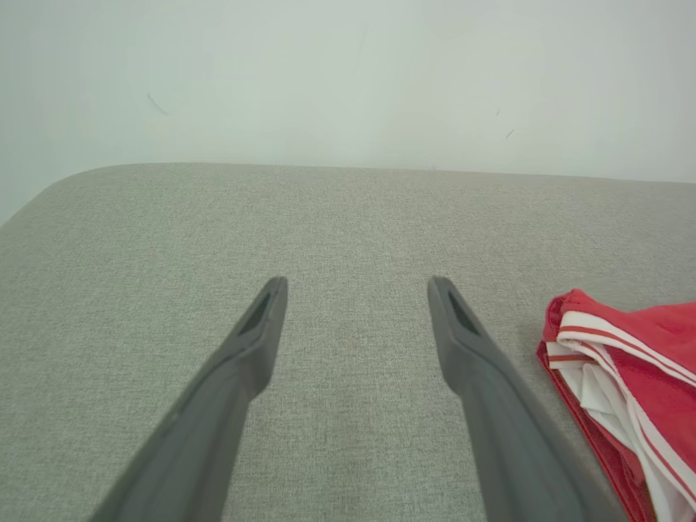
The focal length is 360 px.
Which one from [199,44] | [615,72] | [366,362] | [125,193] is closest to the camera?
[366,362]

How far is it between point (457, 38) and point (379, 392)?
0.501 metres

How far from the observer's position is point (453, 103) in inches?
21.57

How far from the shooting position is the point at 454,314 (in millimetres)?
89

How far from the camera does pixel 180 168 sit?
0.426 m

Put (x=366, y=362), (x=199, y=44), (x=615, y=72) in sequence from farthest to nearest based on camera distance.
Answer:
(x=615, y=72)
(x=199, y=44)
(x=366, y=362)

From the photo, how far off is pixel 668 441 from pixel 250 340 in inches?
8.75

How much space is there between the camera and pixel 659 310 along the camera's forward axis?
0.245m

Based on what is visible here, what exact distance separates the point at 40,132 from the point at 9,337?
47.4 centimetres

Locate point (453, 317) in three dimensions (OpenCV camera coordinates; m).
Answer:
(0.026, 0.014, 0.088)

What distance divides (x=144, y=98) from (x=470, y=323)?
0.604 metres

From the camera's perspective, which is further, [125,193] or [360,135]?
[360,135]

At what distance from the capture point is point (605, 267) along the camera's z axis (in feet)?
1.003

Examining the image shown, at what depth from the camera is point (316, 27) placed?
1.544 ft

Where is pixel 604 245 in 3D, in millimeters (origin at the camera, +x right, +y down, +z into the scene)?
(246, -15, 331)

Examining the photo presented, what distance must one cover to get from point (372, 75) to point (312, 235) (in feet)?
1.074

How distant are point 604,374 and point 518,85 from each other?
1.611 ft

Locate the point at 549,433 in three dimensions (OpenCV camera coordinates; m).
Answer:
(0.035, 0.030, 0.061)

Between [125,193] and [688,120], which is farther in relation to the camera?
[688,120]

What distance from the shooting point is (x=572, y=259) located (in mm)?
311

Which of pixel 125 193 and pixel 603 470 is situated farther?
pixel 125 193

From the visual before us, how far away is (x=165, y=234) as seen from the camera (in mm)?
312

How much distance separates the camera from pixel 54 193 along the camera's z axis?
38.2cm
